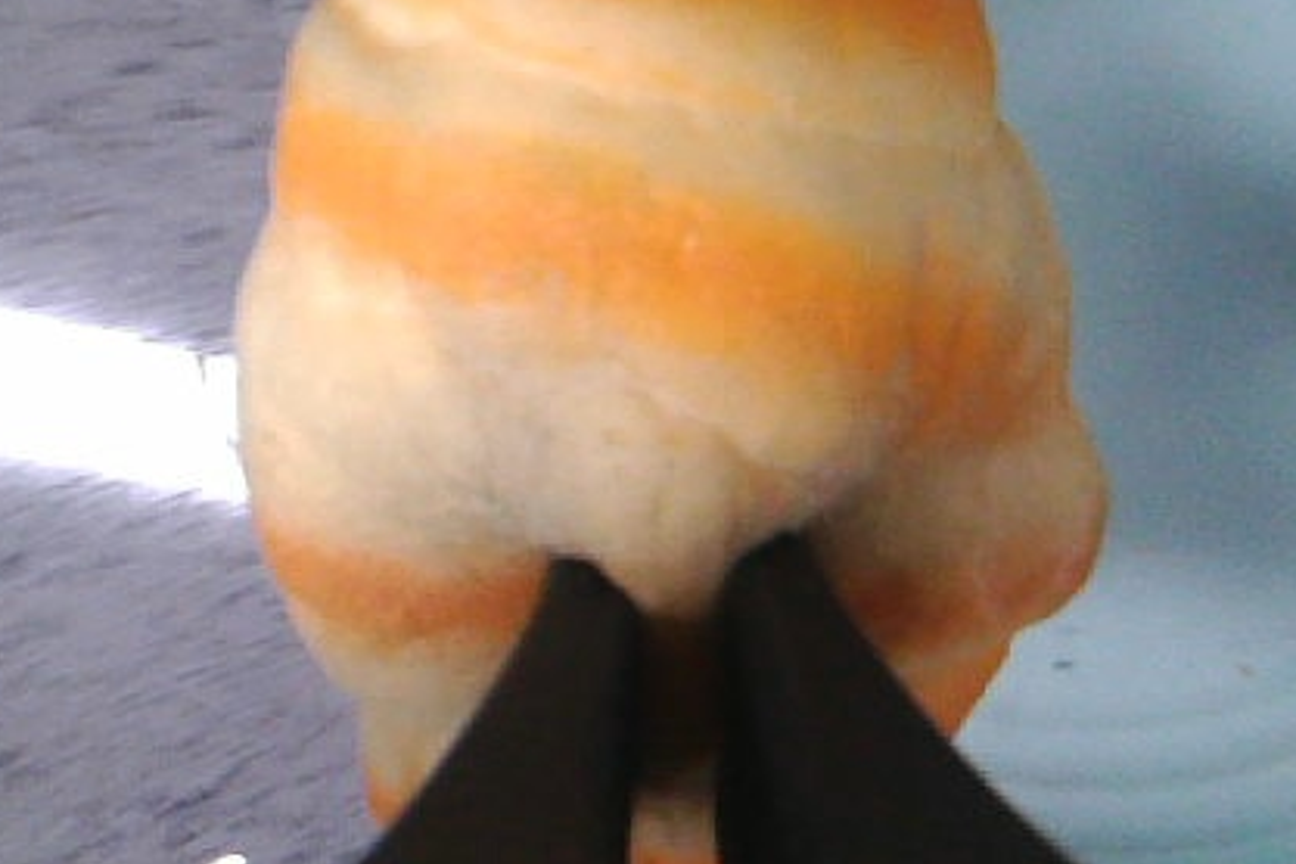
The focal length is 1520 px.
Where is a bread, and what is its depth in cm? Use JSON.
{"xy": [657, 256], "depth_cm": 10.1}
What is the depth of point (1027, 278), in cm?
12.2
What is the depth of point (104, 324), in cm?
21.9
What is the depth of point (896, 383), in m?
0.108
